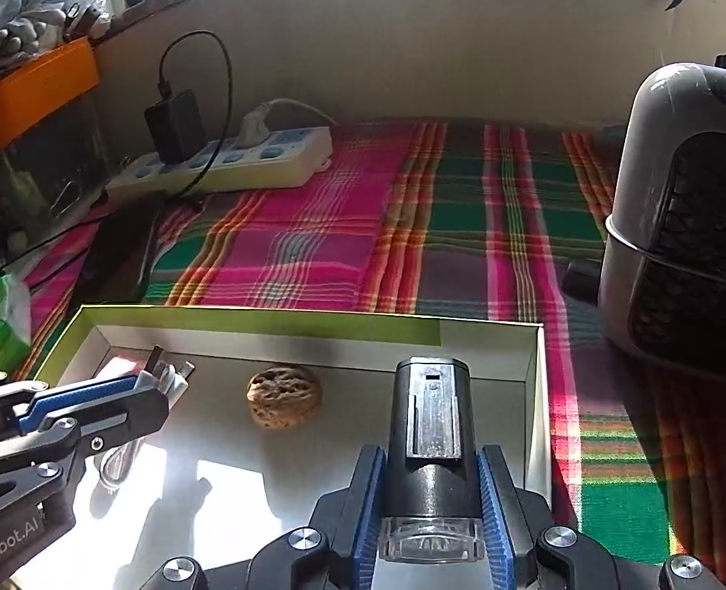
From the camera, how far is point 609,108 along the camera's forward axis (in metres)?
0.34

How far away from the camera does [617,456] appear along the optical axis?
13.2 centimetres

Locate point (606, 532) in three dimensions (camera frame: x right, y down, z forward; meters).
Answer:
(0.085, 0.083, 0.112)

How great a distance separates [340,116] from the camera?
0.44 metres

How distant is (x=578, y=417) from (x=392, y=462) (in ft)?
0.29

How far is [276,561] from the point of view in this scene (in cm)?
6.8

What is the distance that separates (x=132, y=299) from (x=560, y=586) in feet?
0.93

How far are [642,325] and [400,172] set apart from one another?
23.2 cm

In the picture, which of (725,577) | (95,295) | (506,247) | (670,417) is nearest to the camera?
(725,577)

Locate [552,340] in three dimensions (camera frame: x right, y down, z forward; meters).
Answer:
(0.088, 0.020, 0.182)

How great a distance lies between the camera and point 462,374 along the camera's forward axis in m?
0.13

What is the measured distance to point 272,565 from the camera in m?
0.07

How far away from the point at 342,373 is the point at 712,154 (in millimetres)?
168

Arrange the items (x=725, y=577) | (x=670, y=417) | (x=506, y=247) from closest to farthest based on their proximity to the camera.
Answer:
(x=725, y=577)
(x=670, y=417)
(x=506, y=247)

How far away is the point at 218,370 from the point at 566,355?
16.6 centimetres

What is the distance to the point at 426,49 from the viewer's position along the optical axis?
370 millimetres

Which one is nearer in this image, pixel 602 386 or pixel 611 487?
pixel 611 487

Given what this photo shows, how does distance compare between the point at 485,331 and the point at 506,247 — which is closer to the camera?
the point at 485,331

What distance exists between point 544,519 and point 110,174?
63.8 cm

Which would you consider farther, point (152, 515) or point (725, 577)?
point (152, 515)

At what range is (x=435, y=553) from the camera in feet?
0.30

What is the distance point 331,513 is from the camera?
3.40 inches

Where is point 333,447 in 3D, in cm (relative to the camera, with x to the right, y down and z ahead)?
(-1.3, 5.9, 15.8)
